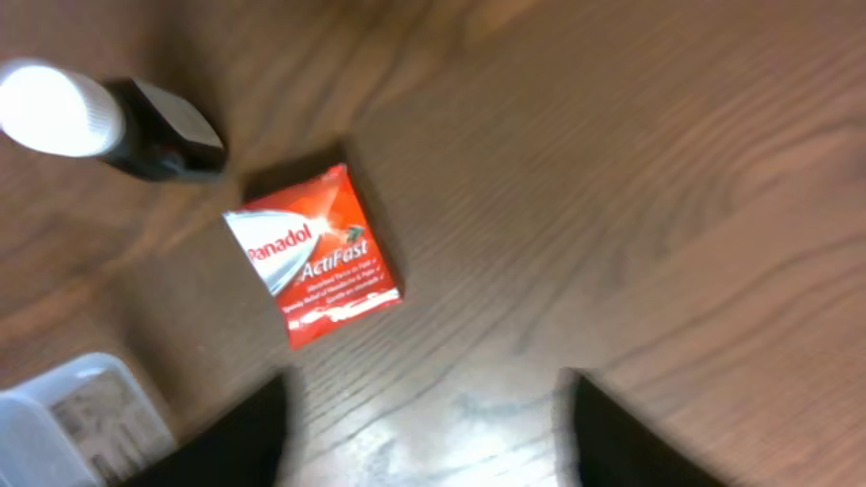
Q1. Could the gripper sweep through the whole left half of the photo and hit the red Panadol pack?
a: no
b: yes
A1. b

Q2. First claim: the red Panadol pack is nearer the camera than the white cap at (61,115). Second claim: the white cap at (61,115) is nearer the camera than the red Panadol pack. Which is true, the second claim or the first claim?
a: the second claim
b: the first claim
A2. a

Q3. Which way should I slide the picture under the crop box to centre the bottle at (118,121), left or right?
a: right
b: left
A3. a

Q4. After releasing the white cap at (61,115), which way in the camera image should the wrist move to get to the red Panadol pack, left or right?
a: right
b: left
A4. a

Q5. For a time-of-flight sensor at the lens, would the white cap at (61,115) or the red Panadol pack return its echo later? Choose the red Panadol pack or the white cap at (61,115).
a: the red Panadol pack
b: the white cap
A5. a

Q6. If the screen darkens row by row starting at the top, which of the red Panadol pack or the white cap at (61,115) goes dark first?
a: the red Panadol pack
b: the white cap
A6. b

